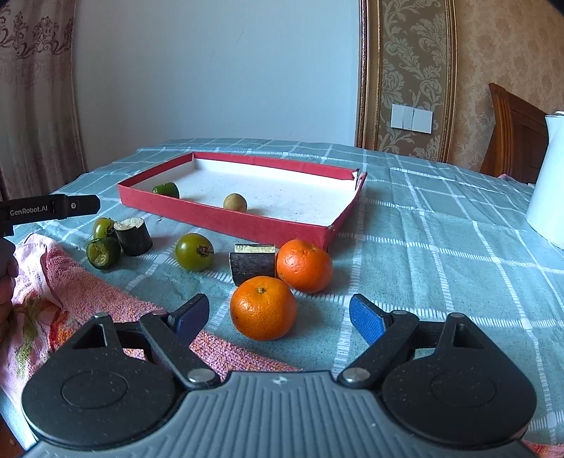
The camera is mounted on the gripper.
Prompt: With the camera as the reference point, is the red box near (310, 193) farther or closer than the green tomato near (194, 250)?
1. closer
2. farther
Response: 2

Prompt: With the green tomato near (194, 250) as reference, choose right or left: where is the red box near (310, 193) in the image?
1. right
2. left
Response: 1

Prompt: In the image, is the red box near (310, 193) up or down from the orange near (263, 309)?
1. down
2. up
Response: 2

Prompt: Is a finger opening of 1.9cm wide enough for the orange near (263, 309)?
1. No
2. Yes
Response: 1

